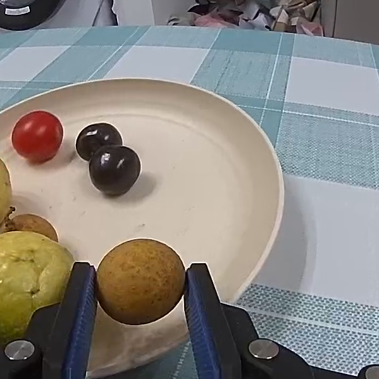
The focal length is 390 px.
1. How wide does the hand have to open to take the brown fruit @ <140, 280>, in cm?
2.6
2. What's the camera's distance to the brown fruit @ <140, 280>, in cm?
11.0
